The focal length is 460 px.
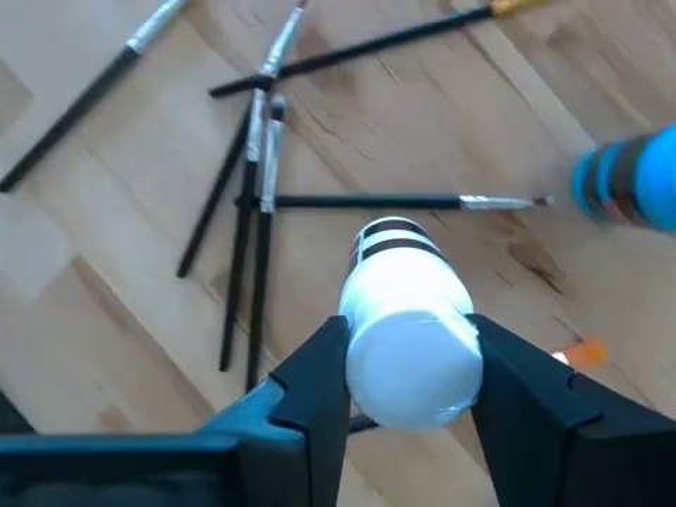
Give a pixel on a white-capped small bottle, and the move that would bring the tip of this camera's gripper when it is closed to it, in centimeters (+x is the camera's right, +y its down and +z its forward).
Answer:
(403,331), offset (-0.6, -0.4, -2.2)

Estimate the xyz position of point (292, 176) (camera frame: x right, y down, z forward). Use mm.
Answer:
(-21, -36, 215)

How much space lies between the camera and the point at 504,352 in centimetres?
8.0

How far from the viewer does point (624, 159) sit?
0.137 meters

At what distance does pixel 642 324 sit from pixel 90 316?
0.270 metres

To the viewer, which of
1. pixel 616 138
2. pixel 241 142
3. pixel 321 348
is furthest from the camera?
pixel 241 142

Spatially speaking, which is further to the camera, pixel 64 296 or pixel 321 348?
pixel 64 296

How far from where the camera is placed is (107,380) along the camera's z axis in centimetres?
25.0

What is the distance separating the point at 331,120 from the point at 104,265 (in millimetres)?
138

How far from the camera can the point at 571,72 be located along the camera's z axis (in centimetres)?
18.3

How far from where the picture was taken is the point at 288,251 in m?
0.220

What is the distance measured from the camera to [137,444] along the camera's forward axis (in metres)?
0.036

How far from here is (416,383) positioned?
87mm

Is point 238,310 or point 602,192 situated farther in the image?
point 238,310

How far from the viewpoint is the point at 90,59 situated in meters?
0.228

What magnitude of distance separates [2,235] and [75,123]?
75 millimetres

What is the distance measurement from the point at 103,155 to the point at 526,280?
0.212 meters

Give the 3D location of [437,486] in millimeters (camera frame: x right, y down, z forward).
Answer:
(49, 115, 221)
